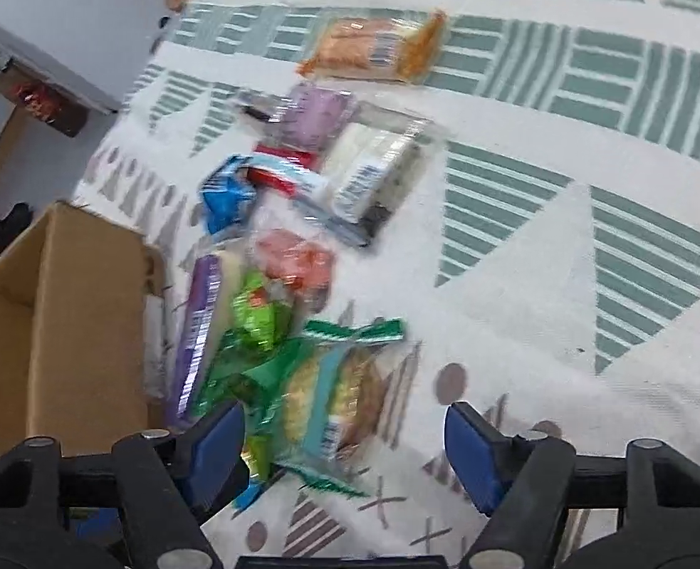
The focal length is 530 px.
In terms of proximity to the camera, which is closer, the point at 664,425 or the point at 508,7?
the point at 664,425

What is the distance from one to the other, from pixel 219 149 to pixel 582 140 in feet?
0.86

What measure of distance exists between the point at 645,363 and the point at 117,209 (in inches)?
16.98

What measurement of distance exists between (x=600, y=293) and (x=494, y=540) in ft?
0.52

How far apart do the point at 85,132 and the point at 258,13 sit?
148.2 centimetres

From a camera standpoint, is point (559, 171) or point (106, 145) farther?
point (106, 145)

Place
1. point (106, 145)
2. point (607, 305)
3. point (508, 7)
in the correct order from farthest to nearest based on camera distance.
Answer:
point (106, 145) → point (508, 7) → point (607, 305)

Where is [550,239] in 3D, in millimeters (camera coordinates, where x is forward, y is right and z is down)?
(215, 85, -19)

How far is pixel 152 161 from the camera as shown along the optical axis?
1.413 feet

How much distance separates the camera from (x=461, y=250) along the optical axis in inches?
9.44

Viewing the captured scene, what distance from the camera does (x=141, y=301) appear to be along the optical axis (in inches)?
13.00

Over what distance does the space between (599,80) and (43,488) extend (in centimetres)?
26.1

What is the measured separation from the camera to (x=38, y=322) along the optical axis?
0.27m

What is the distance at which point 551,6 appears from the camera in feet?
0.82

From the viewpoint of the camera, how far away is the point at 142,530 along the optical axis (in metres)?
0.06

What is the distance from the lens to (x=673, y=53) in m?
0.20

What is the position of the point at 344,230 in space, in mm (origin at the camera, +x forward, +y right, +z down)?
(274, -3, -28)

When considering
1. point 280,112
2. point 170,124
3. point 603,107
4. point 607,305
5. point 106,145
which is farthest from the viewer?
point 106,145

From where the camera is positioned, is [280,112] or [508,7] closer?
[508,7]

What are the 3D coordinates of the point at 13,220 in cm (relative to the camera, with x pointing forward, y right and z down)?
(160.8, -119.4, -22.6)

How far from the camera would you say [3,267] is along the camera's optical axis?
0.36m

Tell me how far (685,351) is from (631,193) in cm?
7.0

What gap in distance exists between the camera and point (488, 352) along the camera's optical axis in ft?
0.69
